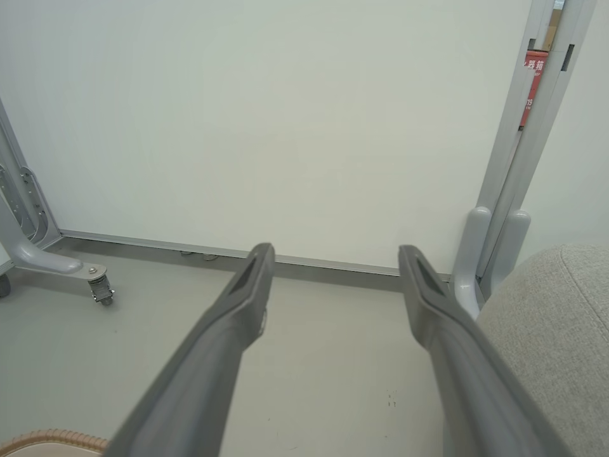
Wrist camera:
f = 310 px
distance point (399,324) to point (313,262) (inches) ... 8.5
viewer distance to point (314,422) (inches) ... 17.8
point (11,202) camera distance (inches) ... 26.7
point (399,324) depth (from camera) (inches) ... 23.8
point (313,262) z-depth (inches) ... 26.5
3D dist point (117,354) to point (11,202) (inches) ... 16.5
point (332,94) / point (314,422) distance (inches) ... 20.0
